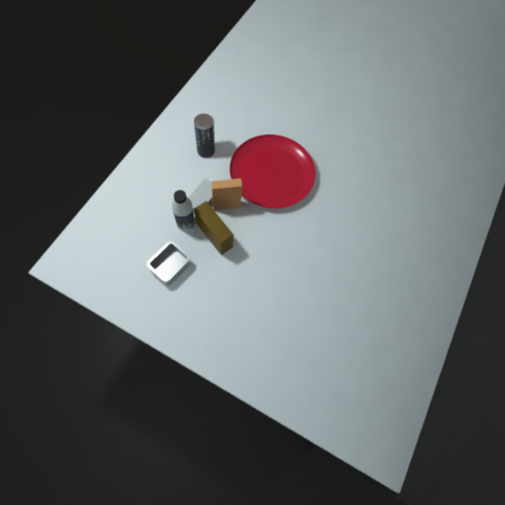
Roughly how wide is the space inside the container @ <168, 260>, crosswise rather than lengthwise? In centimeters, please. Roughly 6.2 centimetres
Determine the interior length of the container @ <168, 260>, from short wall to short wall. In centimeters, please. Roughly 7.9 centimetres
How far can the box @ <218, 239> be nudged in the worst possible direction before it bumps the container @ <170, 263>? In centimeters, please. Roughly 7.4 centimetres
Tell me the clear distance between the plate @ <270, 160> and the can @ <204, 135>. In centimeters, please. Roughly 5.7 centimetres
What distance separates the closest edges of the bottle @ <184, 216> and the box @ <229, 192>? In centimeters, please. Roughly 5.9 centimetres
